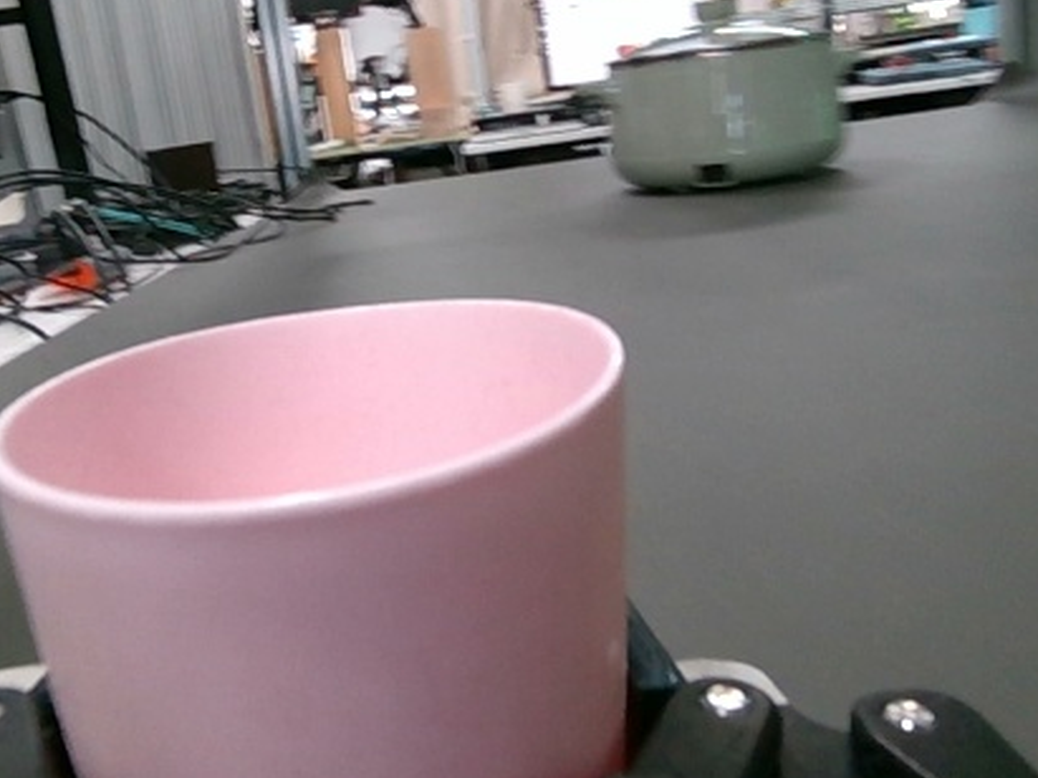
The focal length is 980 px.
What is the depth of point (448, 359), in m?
0.146
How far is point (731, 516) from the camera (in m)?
0.285
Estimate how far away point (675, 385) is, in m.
0.410
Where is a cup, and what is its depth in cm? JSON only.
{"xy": [319, 544], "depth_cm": 8.1}
